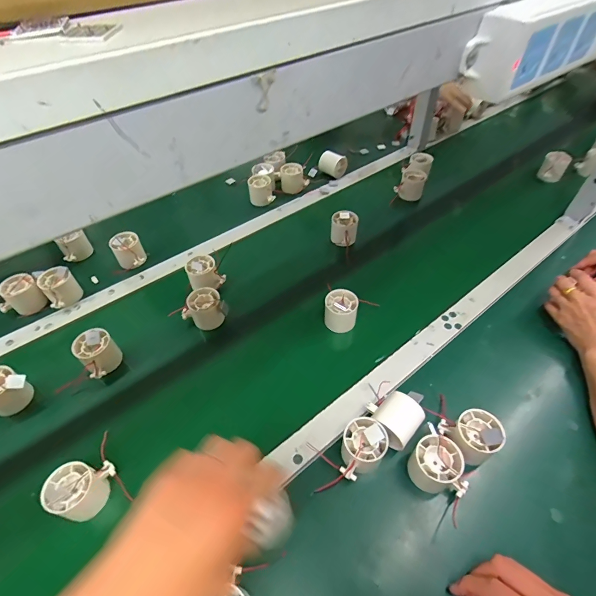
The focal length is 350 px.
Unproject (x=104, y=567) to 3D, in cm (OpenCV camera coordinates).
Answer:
(-12.9, 18.0, 23.7)

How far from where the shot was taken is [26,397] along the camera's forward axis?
0.530 m

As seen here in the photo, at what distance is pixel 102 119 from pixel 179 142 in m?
0.032

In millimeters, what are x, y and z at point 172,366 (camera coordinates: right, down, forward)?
(-219, 120, 618)

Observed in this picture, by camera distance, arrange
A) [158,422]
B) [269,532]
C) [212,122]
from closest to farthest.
1. [212,122]
2. [269,532]
3. [158,422]

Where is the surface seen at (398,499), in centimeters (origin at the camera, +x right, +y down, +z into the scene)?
(13.1, 26.2, 46.0)

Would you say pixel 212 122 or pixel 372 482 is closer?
pixel 212 122

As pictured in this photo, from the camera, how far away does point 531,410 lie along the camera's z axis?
20.19 inches

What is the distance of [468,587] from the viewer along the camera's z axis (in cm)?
35.6

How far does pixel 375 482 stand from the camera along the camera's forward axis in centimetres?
46.9

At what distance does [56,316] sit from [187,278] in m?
0.241

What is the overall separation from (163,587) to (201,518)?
1.87 inches

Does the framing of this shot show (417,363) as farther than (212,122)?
Yes

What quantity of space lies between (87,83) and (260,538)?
1.168 ft

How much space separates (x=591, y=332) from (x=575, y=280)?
0.302ft

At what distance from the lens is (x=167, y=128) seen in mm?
152

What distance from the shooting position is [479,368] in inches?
21.98

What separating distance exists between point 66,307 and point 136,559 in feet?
1.741

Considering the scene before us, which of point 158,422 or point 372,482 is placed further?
point 158,422

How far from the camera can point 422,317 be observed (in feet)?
4.564

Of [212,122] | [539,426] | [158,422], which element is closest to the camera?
[212,122]

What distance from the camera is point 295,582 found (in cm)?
43.6

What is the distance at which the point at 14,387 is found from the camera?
0.498 metres
